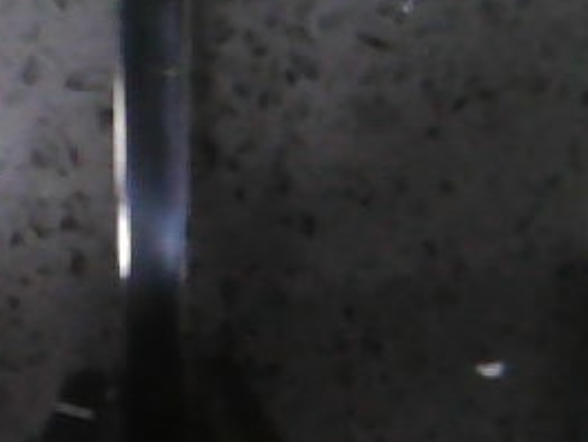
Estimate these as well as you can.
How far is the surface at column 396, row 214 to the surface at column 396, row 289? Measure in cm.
Going straight from the surface at column 396, row 214 to the surface at column 396, row 289 covers 0.9 cm.
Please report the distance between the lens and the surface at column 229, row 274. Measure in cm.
The distance from the camera to the surface at column 229, row 274 is 12.4 cm.
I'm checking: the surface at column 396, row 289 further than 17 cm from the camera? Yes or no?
no
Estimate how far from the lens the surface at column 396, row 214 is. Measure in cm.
The estimated depth of the surface at column 396, row 214 from the camera is 12.5 cm.
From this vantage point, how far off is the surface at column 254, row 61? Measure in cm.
From where the picture was taken, the surface at column 254, row 61 is about 11.9 cm away.
